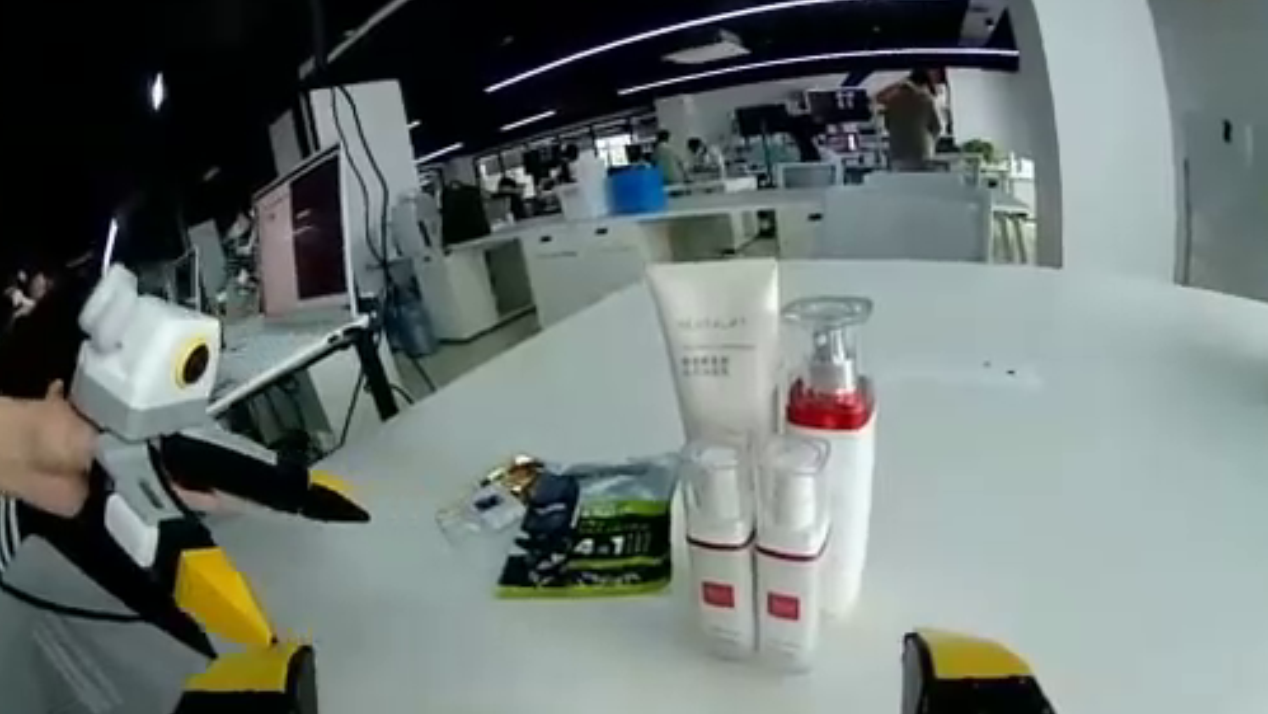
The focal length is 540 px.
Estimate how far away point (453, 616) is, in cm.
31.5
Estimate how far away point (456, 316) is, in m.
3.63
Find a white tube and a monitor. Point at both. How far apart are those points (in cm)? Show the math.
White tube: at (717, 306), depth ~ 22.8 cm
Monitor: at (303, 262), depth ~ 66.9 cm
Offset across the image ~ 52.0 cm
Depth offset = 66.9 - 22.8 = 44.1 cm
Total distance = sqrt(offset across the image**2 + depth offset**2) = sqrt(52.0**2 + 44.1**2) = 68.2 cm
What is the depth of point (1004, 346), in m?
0.50
